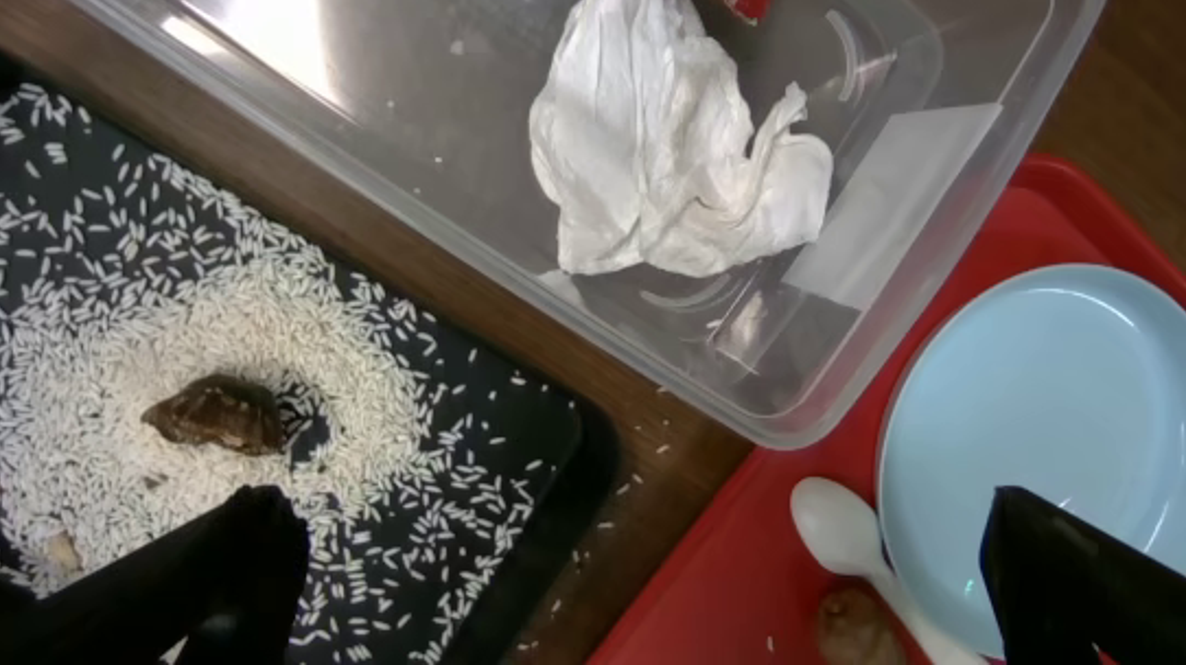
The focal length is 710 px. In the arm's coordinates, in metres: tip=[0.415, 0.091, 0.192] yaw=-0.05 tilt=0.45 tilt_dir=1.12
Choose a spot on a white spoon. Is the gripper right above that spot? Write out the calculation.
White spoon: at (834, 519)
Spot straight below the gripper: (550, 333)
Offset right in the image ≈ 0.125 m
Offset up in the image ≈ -0.085 m
Image right, in the arm's axes = (cos(yaw), sin(yaw)) = (cos(-0.05), sin(-0.05)) = (0.999, -0.050)
Image up, in the arm's axes = (-sin(yaw), cos(yaw)) = (0.050, 0.999)
Move = offset right × image right + offset up × image up = 0.125 × (0.999, -0.050) + (-0.085) × (0.050, 0.999) = (0.121, -0.091) m
Target = tip + move = (0.415, 0.091) + (0.121, -0.091) = (0.536, 0.000) m
Length of the move = √(0.121² + (-0.091)²) = 0.151 m
Lined up (within 0.02 m)? 0.151 ≥ 0.02, so no
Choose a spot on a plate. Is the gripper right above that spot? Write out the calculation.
Plate: at (1064, 388)
Spot straight below the gripper: (550, 333)
Offset right in the image ≈ 0.244 m
Offset up in the image ≈ -0.029 m
Image right, in the arm's axes = (cos(yaw), sin(yaw)) = (cos(-0.05), sin(-0.05)) = (0.999, -0.050)
Image up, in the arm's axes = (-sin(yaw), cos(yaw)) = (0.050, 0.999)
Move = offset right × image right + offset up × image up = 0.244 × (0.999, -0.050) + (-0.029) × (0.050, 0.999) = (0.242, -0.041) m
Target = tip + move = (0.415, 0.091) + (0.242, -0.041) = (0.657, 0.050) m
Length of the move = √(0.242² + (-0.041)²) = 0.245 m
Lined up (within 0.02 m)? 0.245 ≥ 0.02, so no
